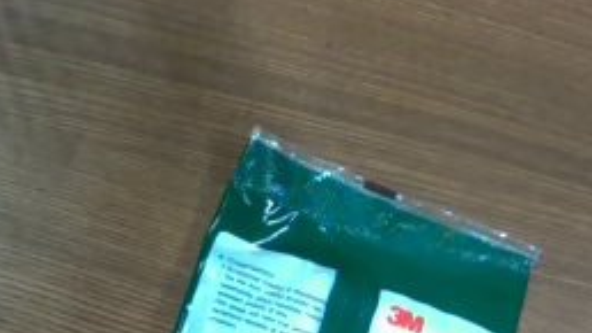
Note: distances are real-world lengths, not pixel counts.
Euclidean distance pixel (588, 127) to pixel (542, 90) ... 27 millimeters.
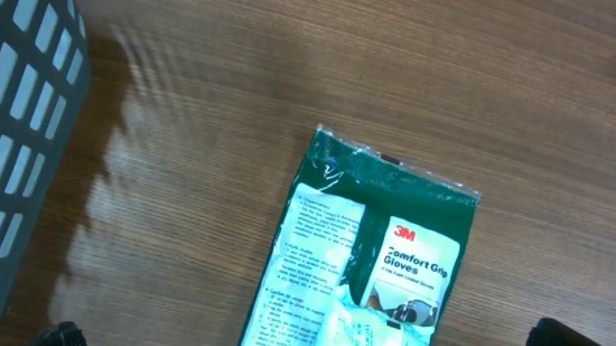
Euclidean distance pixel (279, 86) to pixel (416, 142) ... 115 millimeters.
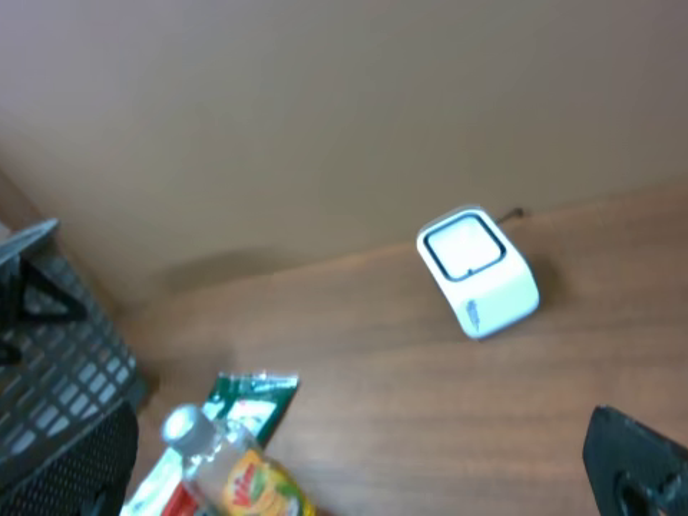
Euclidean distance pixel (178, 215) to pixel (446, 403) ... 628 millimeters.
